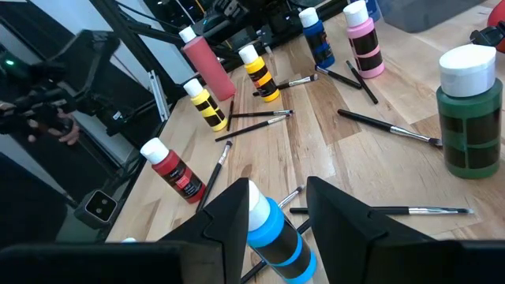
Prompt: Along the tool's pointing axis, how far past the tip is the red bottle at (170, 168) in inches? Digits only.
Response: 7.5

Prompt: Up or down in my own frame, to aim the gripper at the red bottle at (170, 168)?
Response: down

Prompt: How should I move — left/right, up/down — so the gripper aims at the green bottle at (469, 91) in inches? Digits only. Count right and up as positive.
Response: +4.7, +1.2

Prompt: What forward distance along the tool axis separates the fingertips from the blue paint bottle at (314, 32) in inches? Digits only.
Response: 14.1

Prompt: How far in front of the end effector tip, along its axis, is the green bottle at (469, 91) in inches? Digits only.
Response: 2.5

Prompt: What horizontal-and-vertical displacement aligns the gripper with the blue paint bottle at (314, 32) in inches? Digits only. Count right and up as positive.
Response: +3.2, +3.0

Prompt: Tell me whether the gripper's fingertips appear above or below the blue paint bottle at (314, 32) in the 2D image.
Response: below

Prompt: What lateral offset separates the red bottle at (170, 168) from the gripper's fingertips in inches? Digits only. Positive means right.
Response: -4.7

